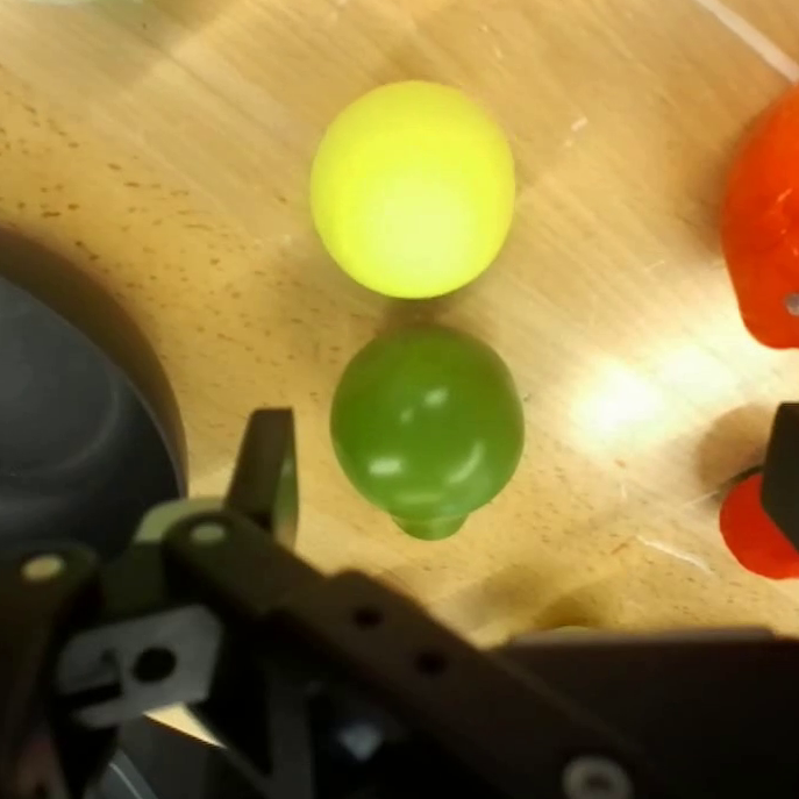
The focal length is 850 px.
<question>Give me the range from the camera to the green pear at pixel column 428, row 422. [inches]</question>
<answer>approximately 9.9 inches</answer>
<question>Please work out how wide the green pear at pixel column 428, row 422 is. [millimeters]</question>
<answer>approximately 62 millimeters</answer>
